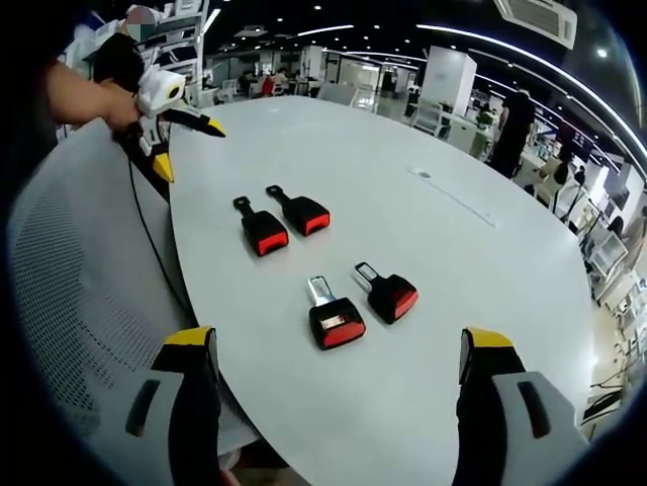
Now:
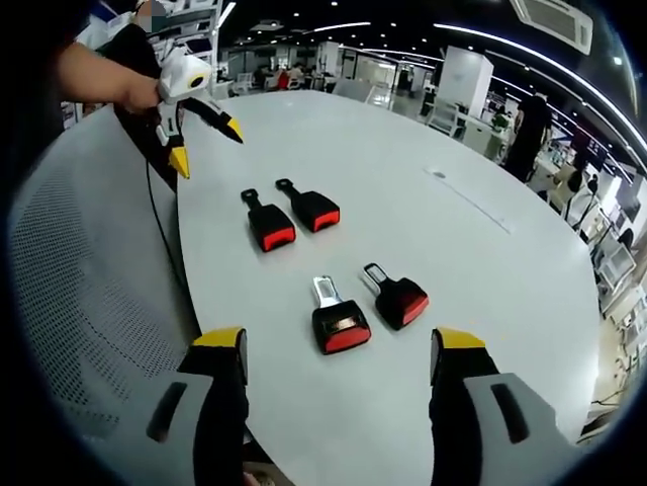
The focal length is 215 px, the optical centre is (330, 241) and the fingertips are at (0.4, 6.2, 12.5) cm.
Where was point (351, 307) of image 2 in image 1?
[345, 304]
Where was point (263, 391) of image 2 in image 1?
[264, 389]
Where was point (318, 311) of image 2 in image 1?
[315, 309]
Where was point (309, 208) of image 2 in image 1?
[300, 212]
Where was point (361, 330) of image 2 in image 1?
[356, 325]
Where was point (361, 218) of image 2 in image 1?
[350, 220]
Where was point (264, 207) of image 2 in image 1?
[256, 213]
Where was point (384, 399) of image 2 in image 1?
[382, 391]
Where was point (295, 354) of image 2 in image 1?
[294, 352]
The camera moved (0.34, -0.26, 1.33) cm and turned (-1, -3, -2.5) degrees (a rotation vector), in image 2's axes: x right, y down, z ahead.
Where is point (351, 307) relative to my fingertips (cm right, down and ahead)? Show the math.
Match in image 1: (345, 304)
Lens distortion: small
Without the rotation = (345, 304) rotated by (1, 3, 2.5) degrees = (354, 301)
Shift in y = 301 - 307 = -6 px, too small to triangulate
Estimated depth ~ 21.0 cm
Right of the camera ~ 2.1 cm
Down from the camera ~ 6.7 cm
Offset = (right, down, depth) - fingertips = (2.1, 6.7, 21.0) - (0.4, 6.2, 12.5) = (1.7, 0.5, 8.5) cm
Would the fingertips close on that exact spot? no
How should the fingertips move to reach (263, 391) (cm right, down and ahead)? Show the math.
Match in image 1: (264, 389)
Lens distortion: too large to triangulate
Estimated depth ~ 15.9 cm
Right of the camera ~ -6.3 cm
Down from the camera ~ 14.1 cm
Offset = (right, down, depth) - fingertips = (-6.3, 14.1, 15.9) - (0.4, 6.2, 12.5) = (-6.7, 7.9, 3.4) cm
Would the fingertips close on that exact spot? no
